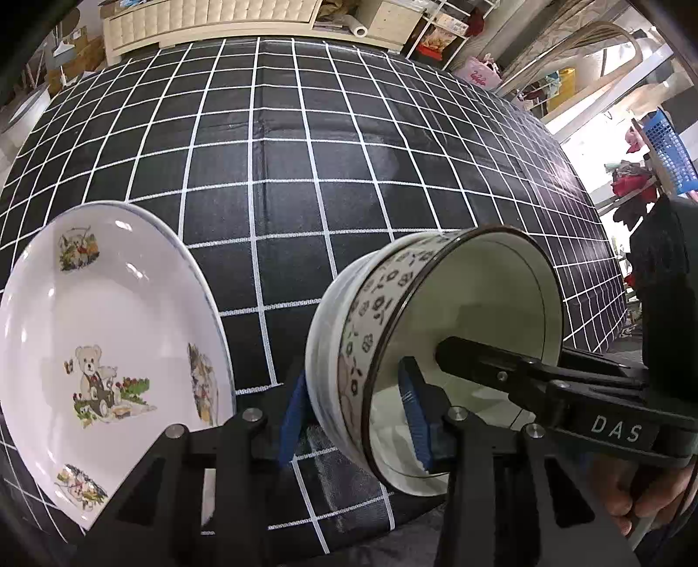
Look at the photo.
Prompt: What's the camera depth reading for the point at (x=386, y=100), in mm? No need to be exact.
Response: 253 millimetres.

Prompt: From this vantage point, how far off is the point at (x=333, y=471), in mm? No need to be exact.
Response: 135 millimetres.

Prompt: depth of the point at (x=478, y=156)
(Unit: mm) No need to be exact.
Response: 280 millimetres.

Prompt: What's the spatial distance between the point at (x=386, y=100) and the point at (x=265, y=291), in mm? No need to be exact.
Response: 263 millimetres.

